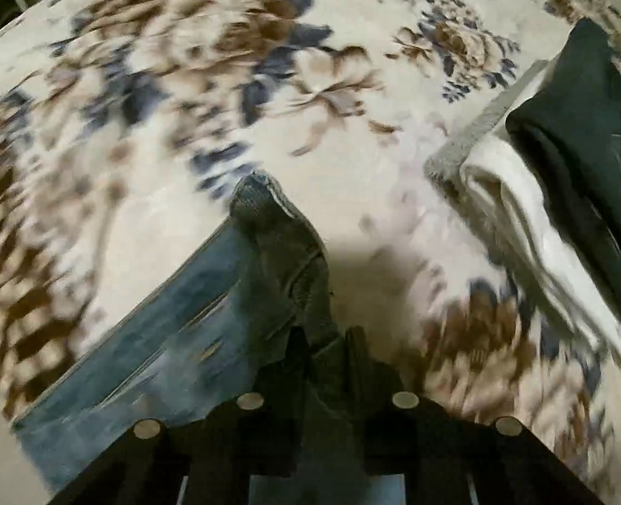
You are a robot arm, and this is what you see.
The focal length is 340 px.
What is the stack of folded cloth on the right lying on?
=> The floral-patterned fabric
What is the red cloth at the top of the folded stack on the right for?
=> The cloth at the top of that stack is black or very dark, not red, and the photo doesn't show what it's for.
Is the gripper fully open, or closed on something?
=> Closed on some fabric
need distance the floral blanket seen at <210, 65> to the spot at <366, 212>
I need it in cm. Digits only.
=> 21.7
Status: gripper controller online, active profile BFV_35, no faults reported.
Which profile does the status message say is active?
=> The active profile is BFV_35.
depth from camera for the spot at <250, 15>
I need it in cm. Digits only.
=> 32.0
